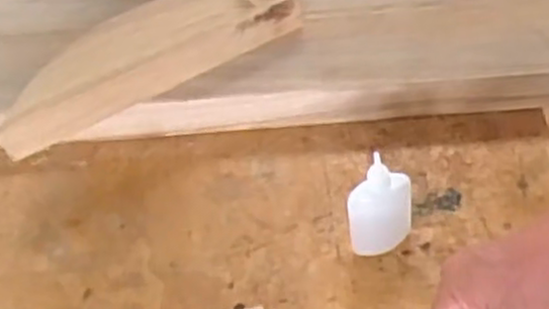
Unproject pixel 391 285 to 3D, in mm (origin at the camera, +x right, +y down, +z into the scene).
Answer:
(88, 99, 584)

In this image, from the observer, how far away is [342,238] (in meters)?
0.609

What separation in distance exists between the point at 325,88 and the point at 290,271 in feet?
0.510

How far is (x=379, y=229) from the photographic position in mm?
573

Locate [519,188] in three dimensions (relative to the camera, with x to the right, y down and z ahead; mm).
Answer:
(198, 28, 621)

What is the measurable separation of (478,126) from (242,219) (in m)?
0.216

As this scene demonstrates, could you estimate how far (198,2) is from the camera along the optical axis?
0.656 meters

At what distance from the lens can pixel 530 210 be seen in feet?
1.994

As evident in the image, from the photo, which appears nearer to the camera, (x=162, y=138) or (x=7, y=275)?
(x=7, y=275)

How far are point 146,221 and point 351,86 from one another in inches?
7.94

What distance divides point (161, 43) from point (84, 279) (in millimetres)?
198

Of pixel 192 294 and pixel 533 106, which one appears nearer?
pixel 192 294

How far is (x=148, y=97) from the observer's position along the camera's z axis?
25.45 inches

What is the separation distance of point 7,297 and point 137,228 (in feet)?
0.368

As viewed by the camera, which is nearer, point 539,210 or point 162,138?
point 539,210

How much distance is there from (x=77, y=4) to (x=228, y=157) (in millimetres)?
206

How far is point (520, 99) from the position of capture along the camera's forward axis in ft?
2.151

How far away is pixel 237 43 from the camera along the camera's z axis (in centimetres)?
65.6

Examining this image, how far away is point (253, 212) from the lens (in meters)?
0.634

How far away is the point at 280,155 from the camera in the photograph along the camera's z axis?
66.7 cm

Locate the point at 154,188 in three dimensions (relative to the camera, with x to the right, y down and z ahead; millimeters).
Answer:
(-101, 29, 657)
